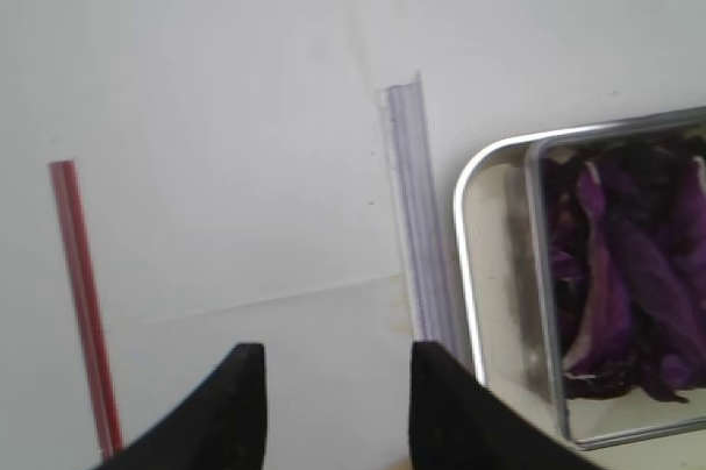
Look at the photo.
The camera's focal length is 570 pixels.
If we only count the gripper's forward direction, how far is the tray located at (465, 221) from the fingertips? Approx. 16.8 cm
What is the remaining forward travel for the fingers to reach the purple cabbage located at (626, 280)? Approx. 13.0 cm
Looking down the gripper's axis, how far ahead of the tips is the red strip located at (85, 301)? Approx. 15.2 cm
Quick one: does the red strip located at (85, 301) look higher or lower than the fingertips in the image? Higher
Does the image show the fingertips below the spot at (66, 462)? No
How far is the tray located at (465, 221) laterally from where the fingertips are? Right: 6.6 cm
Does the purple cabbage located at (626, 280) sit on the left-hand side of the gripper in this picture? No
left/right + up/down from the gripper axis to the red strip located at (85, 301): Left: 12.2 cm, down: 5.5 cm
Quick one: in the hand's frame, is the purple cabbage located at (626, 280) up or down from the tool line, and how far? Down: 3.5 cm
